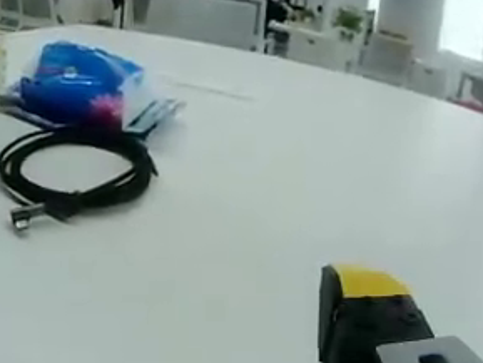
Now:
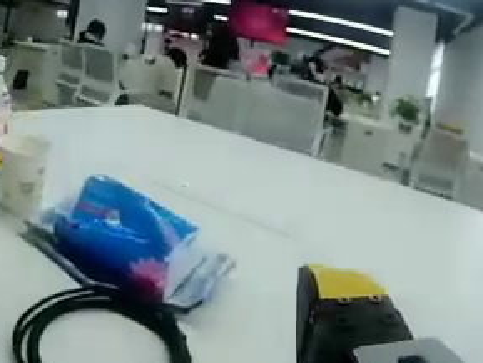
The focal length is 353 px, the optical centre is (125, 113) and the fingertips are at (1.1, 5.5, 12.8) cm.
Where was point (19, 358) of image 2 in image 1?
[4, 175]
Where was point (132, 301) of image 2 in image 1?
[96, 134]
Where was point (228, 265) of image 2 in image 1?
[176, 104]
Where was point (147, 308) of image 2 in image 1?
[110, 134]
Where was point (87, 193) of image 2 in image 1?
[46, 58]
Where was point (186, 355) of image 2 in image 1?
[148, 160]
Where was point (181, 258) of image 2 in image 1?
[133, 92]
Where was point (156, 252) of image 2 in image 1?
[110, 87]
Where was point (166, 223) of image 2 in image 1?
[115, 63]
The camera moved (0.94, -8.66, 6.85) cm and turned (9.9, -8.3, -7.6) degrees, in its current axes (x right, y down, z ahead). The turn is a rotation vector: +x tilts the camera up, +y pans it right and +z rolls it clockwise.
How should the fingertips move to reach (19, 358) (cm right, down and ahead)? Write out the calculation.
In image 1: (4, 175)
Lens distortion: too large to triangulate
Depth ≈ 19.4 cm
Right of the camera ≈ -7.4 cm
Down from the camera ≈ 17.1 cm
From the fingertips = (right, down, depth) - fingertips = (-7.4, 17.1, 19.4) - (1.1, 5.5, 12.8) = (-8.5, 11.6, 6.6) cm
Between the fingers? no
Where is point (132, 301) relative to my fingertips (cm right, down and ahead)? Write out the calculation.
In image 1: (96, 134)
Lens distortion: too large to triangulate
Depth ≈ 28.0 cm
Right of the camera ≈ 0.6 cm
Down from the camera ≈ 16.6 cm
From the fingertips = (right, down, depth) - fingertips = (0.6, 16.6, 28.0) - (1.1, 5.5, 12.8) = (-0.5, 11.1, 15.2) cm
Between the fingers? no
